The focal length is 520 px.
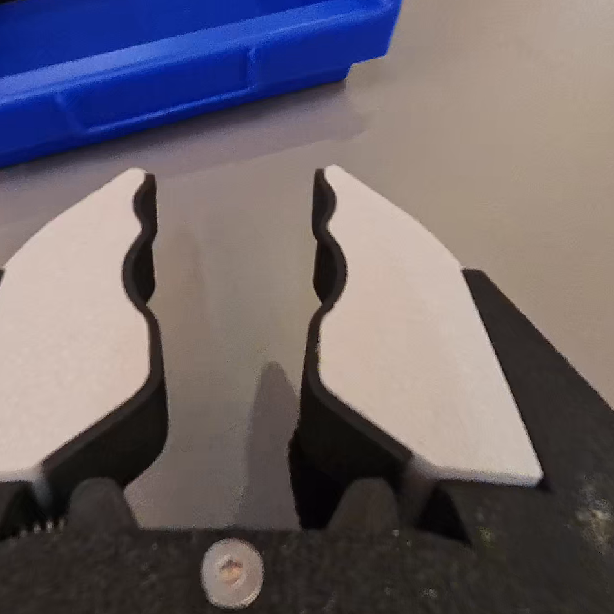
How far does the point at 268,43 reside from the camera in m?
0.186

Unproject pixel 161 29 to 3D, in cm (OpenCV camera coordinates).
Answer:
(-8.1, -15.4, 25.6)

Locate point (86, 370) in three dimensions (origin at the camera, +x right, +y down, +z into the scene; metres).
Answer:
(-0.032, 0.008, 0.073)

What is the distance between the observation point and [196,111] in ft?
0.734

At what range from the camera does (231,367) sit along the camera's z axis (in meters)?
0.186

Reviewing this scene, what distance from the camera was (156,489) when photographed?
16.9cm

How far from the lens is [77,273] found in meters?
0.087

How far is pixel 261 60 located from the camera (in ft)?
0.634

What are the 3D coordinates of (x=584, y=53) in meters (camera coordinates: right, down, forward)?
(0.138, -0.130, 0.263)

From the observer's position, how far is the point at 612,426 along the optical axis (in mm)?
76

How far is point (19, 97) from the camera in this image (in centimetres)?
16.9

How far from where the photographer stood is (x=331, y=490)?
17.1cm
